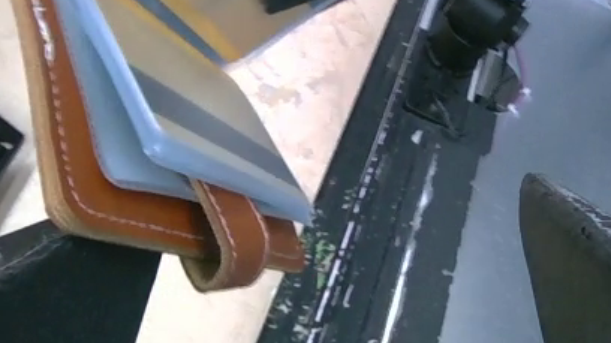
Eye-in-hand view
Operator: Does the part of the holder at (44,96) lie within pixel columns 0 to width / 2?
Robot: Yes
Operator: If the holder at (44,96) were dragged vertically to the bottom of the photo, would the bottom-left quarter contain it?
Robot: Yes
